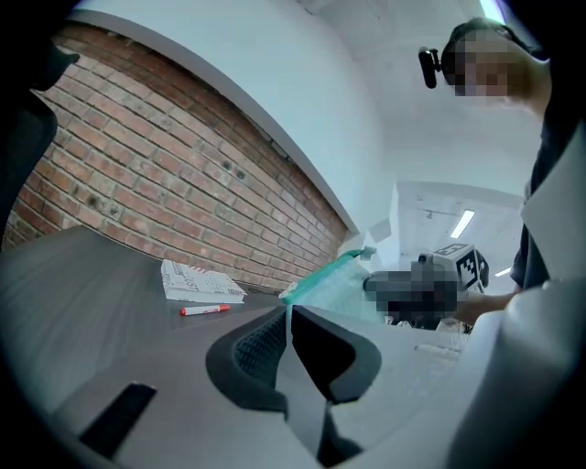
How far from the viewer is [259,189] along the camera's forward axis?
2.089ft

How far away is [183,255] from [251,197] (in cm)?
37.9

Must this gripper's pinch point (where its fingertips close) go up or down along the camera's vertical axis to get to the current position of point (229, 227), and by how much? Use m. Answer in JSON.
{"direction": "up", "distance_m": 0.091}

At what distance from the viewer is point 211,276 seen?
1.460 ft

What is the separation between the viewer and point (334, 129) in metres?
0.72

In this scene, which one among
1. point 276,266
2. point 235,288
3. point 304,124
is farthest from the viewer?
point 276,266

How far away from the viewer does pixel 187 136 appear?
0.38 metres

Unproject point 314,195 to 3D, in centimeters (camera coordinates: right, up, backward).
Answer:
(15.1, 27.5, -90.8)

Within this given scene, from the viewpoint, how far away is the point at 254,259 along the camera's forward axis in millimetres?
685

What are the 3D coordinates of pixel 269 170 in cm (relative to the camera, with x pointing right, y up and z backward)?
(-11.2, 32.8, -65.3)

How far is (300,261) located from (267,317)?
854 mm

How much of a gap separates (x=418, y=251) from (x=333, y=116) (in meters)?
5.22

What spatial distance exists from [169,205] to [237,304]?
16.79 inches

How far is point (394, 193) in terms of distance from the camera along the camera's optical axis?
117.2 cm

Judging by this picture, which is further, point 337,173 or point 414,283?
point 337,173

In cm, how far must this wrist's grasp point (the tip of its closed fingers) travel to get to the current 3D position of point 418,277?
17.3

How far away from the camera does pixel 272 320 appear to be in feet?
0.28

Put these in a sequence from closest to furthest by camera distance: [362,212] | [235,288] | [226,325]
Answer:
[226,325] < [235,288] < [362,212]

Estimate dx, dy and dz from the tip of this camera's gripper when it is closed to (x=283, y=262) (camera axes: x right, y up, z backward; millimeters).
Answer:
(-60, -104, -715)

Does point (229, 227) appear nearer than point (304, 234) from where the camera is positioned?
Yes

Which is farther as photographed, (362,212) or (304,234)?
(362,212)

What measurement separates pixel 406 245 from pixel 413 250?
0.36 m

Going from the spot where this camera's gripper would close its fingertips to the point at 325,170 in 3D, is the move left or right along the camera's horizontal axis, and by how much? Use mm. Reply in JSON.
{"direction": "right", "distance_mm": 179}

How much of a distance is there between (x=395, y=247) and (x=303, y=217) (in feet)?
11.01

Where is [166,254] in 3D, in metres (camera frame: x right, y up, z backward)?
(-0.469, -0.067, -0.412)

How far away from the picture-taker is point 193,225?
1.545 feet

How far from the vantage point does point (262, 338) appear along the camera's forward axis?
71 millimetres
